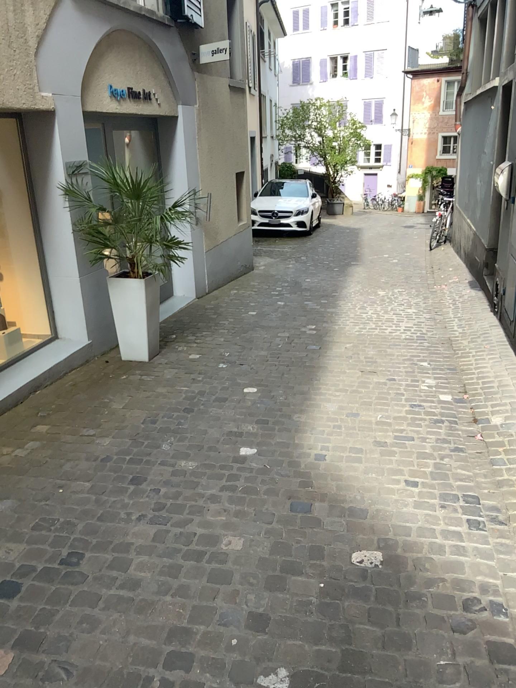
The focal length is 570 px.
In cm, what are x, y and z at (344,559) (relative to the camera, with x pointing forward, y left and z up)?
(229, -35, -89)

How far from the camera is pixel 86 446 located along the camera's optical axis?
10.6ft

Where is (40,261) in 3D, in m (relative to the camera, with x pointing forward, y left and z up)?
(4.57, 1.73, 0.60)

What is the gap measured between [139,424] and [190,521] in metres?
1.09

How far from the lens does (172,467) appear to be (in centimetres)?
300

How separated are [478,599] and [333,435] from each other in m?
1.38

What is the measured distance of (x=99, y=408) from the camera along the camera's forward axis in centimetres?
373

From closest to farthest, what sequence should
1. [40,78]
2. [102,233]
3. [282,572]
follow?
1. [282,572]
2. [40,78]
3. [102,233]

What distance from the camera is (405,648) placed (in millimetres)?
1873

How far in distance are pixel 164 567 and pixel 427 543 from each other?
108cm

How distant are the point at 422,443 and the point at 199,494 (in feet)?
4.30

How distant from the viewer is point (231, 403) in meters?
3.82

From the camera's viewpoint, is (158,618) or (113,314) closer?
(158,618)

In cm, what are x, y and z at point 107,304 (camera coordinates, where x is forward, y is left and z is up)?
(497, 130, 28)

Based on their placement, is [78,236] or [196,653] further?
[78,236]

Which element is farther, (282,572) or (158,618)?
(282,572)

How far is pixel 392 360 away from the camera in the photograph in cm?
457

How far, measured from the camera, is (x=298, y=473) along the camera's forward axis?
2943 mm

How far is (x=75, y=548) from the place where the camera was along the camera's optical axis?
2.36m

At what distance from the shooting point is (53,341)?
4.65m

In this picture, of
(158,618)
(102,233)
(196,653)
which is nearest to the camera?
(196,653)

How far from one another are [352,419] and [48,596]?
204cm

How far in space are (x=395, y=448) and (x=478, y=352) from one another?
1.88 m
